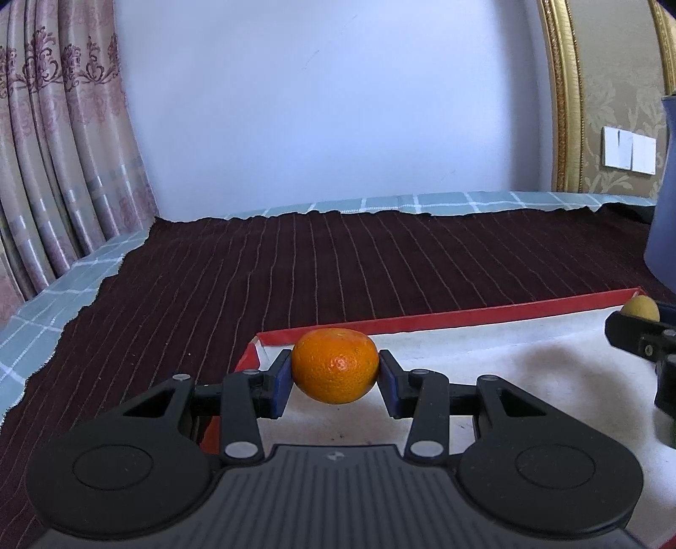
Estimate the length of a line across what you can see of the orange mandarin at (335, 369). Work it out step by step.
Physical size ~ 3.4 cm
Endpoints: (335, 327), (335, 404)
Apparent size = 404 - 327 = 77 px
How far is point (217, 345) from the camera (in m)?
0.260
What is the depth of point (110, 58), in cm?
68.9
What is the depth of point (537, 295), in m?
0.249
